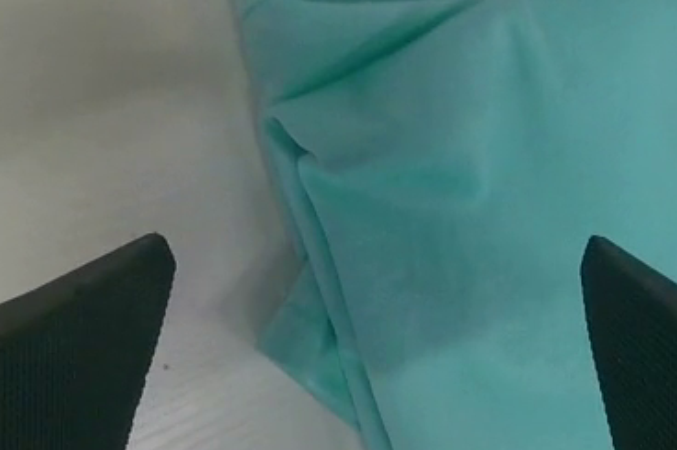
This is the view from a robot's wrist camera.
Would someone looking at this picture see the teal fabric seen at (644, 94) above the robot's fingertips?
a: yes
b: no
a: yes
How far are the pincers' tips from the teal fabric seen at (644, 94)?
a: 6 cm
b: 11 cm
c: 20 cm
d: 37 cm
b: 11 cm
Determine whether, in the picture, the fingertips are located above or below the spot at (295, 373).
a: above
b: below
a: above
